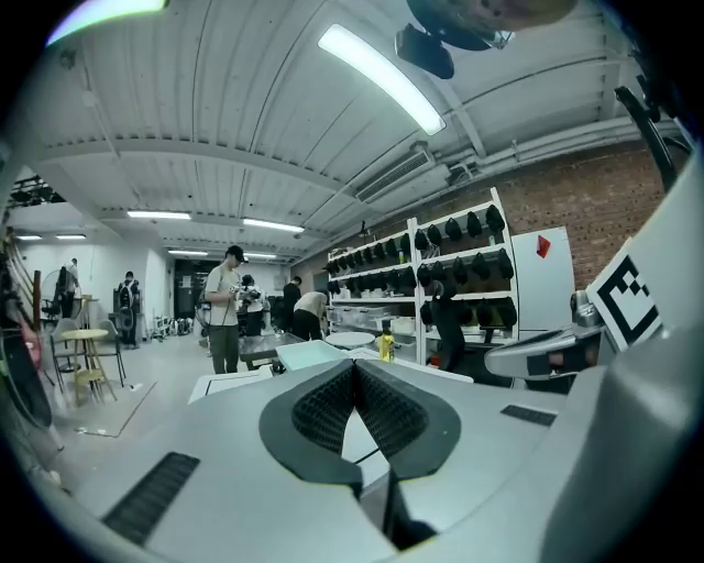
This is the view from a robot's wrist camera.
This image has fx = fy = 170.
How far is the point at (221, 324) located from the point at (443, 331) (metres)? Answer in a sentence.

distance from the point at (221, 324) to the point at (443, 331) is roughly 2.30 meters

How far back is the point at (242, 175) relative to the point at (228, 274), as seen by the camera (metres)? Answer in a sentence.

The point at (242, 175) is more remote from the camera than the point at (228, 274) by 0.48 meters.

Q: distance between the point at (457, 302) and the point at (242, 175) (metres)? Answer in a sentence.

The estimated distance from the point at (242, 175) to the point at (457, 302) is 3.58 meters.

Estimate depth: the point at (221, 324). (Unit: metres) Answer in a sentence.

In this image, the depth of the point at (221, 324) is roughly 1.61 meters.

